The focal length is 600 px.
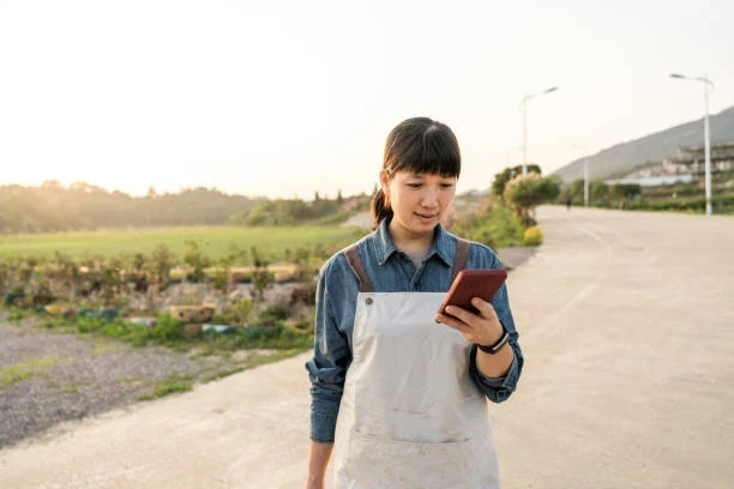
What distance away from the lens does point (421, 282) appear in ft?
4.98

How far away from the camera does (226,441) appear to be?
3.82 meters

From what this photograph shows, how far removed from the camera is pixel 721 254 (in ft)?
42.3

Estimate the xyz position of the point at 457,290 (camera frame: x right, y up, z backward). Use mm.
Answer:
(181, -92, -1198)

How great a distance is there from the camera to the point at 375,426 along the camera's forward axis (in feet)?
4.89

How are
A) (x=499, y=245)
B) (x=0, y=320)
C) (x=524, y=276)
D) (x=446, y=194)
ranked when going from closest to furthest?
(x=446, y=194)
(x=0, y=320)
(x=524, y=276)
(x=499, y=245)

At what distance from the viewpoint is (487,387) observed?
4.78 feet

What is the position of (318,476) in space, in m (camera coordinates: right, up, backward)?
(-0.13, -0.64, -1.65)

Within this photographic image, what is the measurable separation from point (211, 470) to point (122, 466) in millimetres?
539

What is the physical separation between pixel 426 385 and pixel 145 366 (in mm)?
4972

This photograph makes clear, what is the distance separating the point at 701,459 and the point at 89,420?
13.2 feet

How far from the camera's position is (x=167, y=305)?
9258 mm

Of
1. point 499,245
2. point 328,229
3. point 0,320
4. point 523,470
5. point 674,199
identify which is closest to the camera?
point 523,470

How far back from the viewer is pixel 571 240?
18125 mm

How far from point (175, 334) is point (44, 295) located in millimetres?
4480

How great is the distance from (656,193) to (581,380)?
237 ft

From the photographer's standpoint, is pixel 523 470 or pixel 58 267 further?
pixel 58 267

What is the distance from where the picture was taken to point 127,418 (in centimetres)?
434

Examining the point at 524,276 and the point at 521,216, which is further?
the point at 521,216

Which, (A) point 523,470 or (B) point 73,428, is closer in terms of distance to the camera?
(A) point 523,470

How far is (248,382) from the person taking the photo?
507 centimetres

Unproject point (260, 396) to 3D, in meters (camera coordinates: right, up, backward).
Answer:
(-0.83, -1.19, -4.72)

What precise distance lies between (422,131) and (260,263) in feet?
24.2
